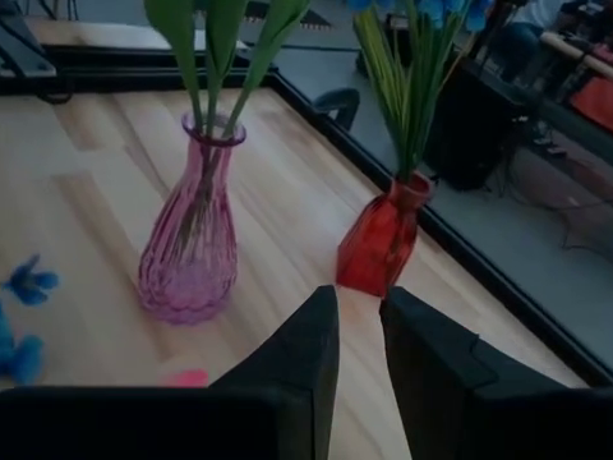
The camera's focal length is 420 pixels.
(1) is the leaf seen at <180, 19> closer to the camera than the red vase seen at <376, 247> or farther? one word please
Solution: closer
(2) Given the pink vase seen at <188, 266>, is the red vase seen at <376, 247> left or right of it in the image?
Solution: right
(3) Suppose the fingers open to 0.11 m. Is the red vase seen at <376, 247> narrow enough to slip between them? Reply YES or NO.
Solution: YES
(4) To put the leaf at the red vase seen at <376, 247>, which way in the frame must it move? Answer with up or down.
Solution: down
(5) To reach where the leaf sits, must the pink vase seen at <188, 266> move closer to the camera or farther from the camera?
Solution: closer
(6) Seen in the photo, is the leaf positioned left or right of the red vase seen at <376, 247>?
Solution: left
